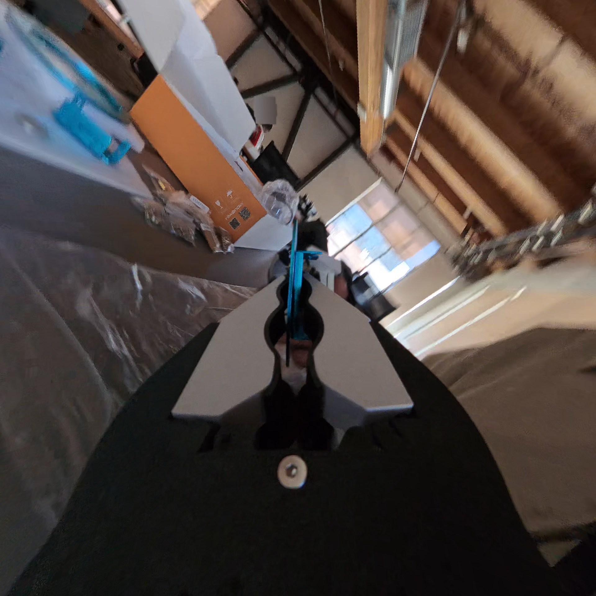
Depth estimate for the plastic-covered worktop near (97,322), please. 15.3 centimetres
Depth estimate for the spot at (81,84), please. 29.7 centimetres
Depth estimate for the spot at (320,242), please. 32.8 centimetres
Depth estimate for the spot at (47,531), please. 9.3 centimetres
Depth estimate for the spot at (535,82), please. 254.8 centimetres
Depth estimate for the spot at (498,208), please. 404.4 centimetres
